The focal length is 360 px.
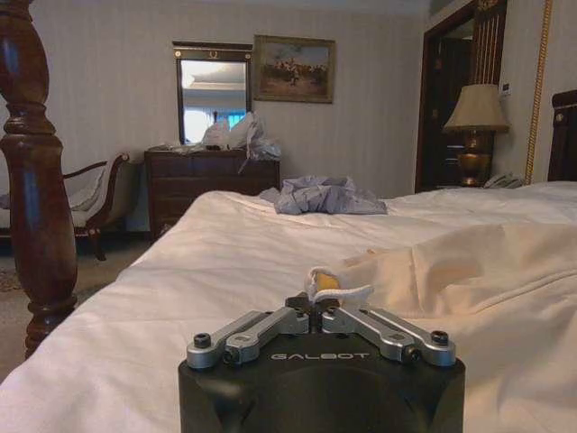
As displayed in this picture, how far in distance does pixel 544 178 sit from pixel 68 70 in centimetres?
381.0

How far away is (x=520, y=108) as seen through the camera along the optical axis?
2361 mm

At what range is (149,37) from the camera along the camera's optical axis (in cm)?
316.9

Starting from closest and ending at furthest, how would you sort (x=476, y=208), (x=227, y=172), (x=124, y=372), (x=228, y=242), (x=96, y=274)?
(x=124, y=372) → (x=228, y=242) → (x=476, y=208) → (x=96, y=274) → (x=227, y=172)

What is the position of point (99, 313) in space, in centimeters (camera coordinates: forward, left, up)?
(38.9, 21.1, -10.2)

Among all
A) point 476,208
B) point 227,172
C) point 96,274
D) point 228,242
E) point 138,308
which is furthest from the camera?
point 227,172

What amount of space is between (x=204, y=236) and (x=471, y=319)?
57.7 cm

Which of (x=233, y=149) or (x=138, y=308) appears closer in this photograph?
(x=138, y=308)

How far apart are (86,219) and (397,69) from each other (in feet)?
10.330

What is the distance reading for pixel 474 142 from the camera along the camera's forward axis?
250.6 centimetres

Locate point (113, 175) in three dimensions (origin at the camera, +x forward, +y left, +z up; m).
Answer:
(2.673, 1.344, 0.342)

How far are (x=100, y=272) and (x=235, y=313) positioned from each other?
2.446 metres

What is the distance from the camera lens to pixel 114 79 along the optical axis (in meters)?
3.184

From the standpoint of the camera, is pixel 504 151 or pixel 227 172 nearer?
pixel 504 151

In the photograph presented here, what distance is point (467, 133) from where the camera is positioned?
2566 mm

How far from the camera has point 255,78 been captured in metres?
3.362

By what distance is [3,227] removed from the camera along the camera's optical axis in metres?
2.607

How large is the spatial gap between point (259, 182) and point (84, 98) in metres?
1.766

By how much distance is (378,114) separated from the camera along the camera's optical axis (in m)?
3.589

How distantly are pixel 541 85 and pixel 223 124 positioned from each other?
2356 millimetres

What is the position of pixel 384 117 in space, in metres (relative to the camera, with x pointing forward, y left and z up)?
(3.605, -0.951, 1.046)

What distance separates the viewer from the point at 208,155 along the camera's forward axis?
2.976m

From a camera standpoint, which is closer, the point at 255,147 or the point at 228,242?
the point at 228,242
